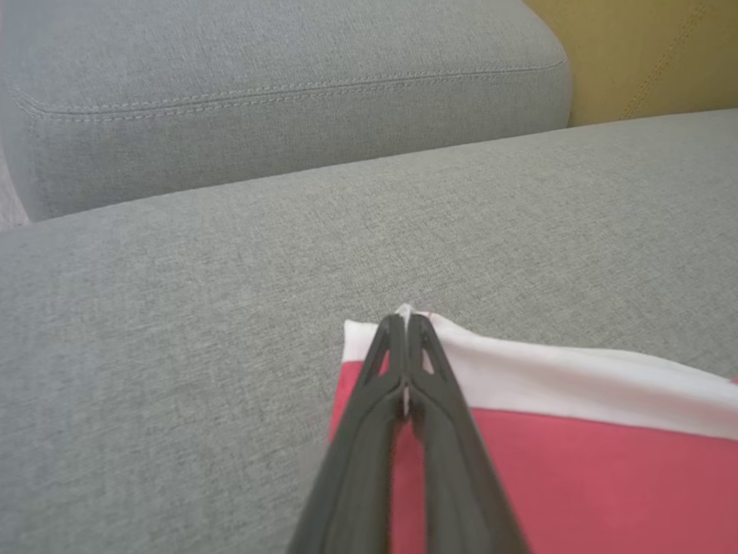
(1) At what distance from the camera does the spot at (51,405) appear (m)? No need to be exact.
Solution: 0.12 m
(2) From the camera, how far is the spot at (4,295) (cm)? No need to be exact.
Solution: 14 cm
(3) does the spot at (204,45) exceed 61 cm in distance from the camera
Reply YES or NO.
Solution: NO
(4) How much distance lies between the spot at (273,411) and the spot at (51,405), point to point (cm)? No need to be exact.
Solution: 7 cm
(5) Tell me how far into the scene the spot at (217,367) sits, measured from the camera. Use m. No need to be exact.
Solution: 0.13 m
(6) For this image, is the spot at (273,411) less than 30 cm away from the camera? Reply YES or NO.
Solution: YES
